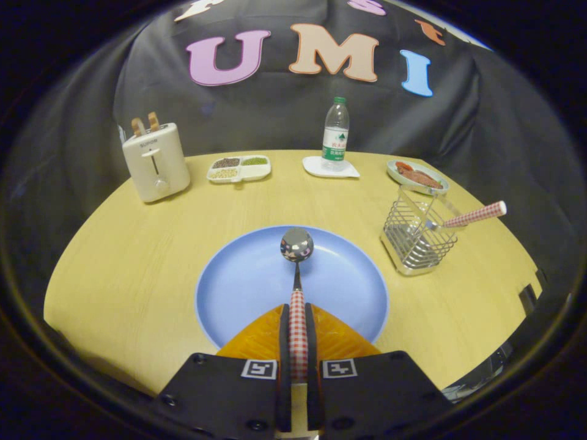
**Question:** Which sits further from the lens, the white divided tray at <239, 168> or the yellow table at <136, 263>?
A) the yellow table B) the white divided tray
**Answer:** B)

**Question:** How far apart, point to point, are the yellow table at <136, 263> and the white coaster at <330, 168>?
A) 34.9 cm B) 49.7 cm
**Answer:** B)

**Question:** Which of the fork at <469, 216> and the cream toaster at <156, 160> is at the front, depth-wise?
A) the cream toaster B) the fork
**Answer:** B)

